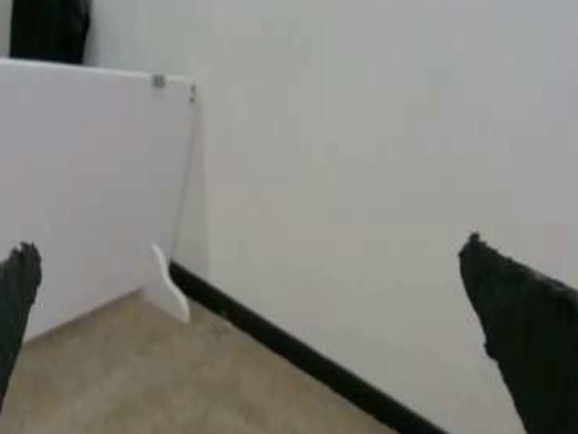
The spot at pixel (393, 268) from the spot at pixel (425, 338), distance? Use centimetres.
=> The Euclidean distance from the spot at pixel (393, 268) to the spot at pixel (425, 338) measures 12.8 cm.
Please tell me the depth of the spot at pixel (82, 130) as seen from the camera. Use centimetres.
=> The distance from the camera to the spot at pixel (82, 130) is 92.7 cm.
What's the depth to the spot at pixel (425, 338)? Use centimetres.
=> Relative to the camera, the spot at pixel (425, 338) sits at a depth of 112.8 cm.
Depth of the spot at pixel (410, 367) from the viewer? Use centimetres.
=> In this image, the depth of the spot at pixel (410, 367) is roughly 114.3 cm.
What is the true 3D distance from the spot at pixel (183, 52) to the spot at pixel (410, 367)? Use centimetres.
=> distance from the spot at pixel (183, 52) to the spot at pixel (410, 367) is roughly 77.2 cm
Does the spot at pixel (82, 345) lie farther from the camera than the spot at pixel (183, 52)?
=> No.
